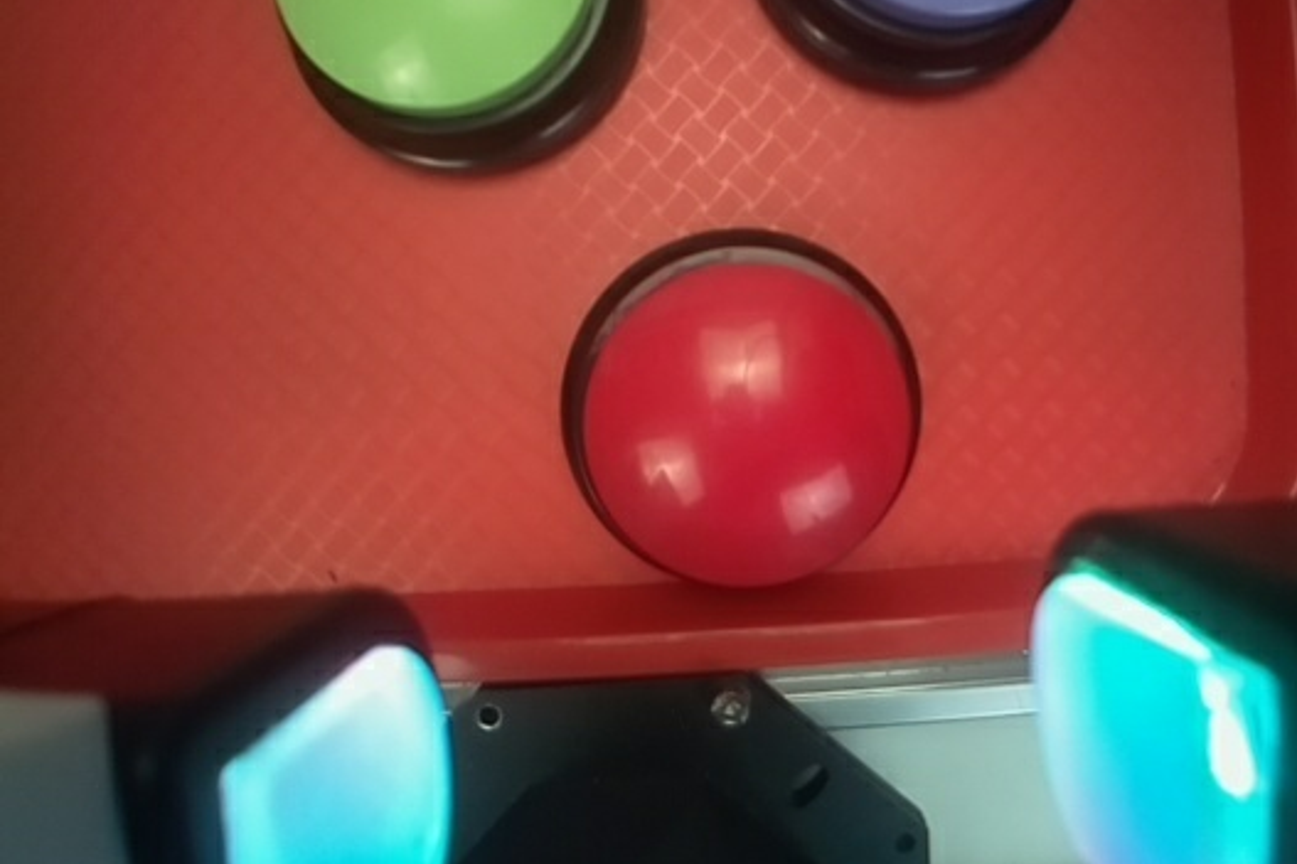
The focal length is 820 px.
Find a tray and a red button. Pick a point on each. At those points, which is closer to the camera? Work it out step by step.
Tray: at (286, 345), depth ~ 20.2 cm
Red button: at (746, 432), depth ~ 16.8 cm
Comparison: 16.8 < 20.2
Closer: red button
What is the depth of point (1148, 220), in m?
0.213
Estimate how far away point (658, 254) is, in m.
0.191
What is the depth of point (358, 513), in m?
0.205
